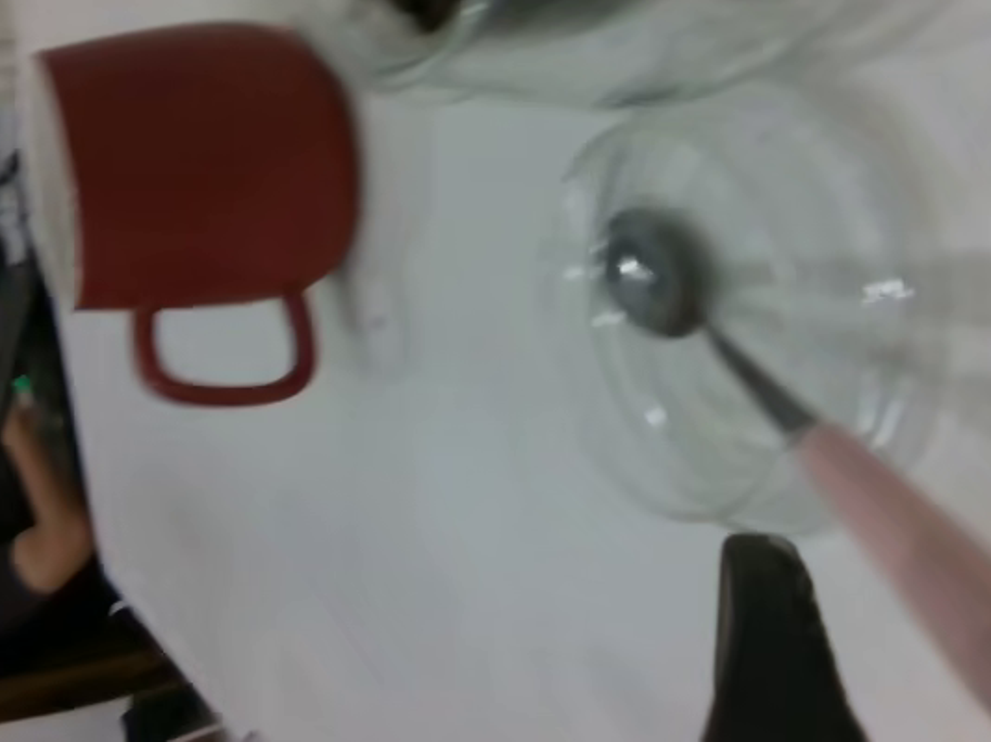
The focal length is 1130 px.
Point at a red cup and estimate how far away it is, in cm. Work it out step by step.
Position in the image: (197, 158)
Edge pixels: (193, 26), (193, 403)
Apparent span = 403 - 26 = 377 px
Real span ≈ 11.8 cm
Distance = focal length * real span / apparent span = 1130 * 11.8 / 377 = 35.4 cm
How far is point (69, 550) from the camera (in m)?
1.888
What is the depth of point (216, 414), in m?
0.570
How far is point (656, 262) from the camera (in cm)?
22.6
